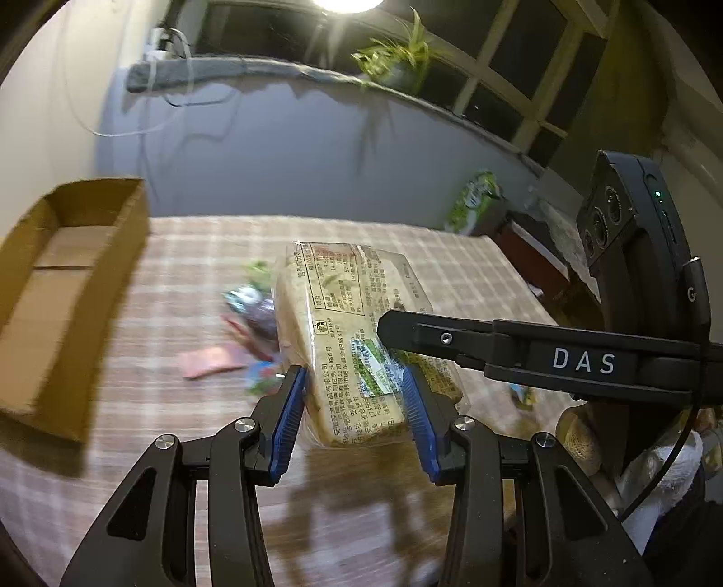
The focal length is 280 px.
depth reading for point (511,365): 0.07m
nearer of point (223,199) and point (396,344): point (396,344)
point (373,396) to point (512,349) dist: 0.07m
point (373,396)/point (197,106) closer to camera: point (373,396)
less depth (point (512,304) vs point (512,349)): point (512,349)
